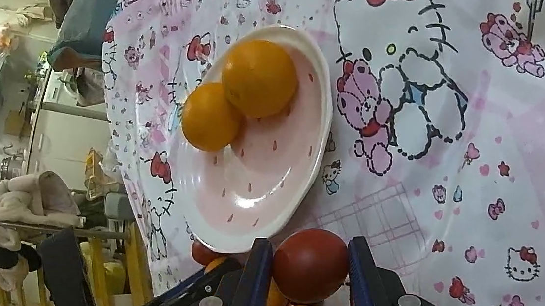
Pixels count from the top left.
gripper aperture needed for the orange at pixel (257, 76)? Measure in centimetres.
5.8 cm

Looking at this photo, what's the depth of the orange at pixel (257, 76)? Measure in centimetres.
21.5 cm

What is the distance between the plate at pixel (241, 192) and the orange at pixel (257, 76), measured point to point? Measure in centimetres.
10.6 cm

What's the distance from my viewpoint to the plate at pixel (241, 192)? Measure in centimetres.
26.9 cm

